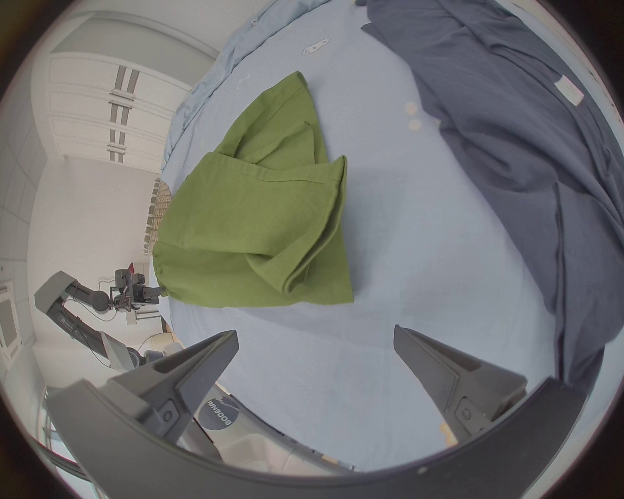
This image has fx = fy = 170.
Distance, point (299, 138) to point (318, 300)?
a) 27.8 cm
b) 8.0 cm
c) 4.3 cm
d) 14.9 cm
d)
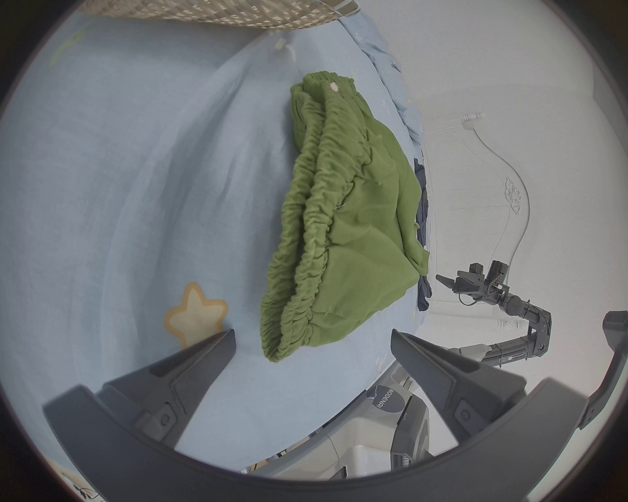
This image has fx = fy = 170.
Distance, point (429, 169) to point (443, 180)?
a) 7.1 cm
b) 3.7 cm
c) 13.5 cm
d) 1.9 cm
c)
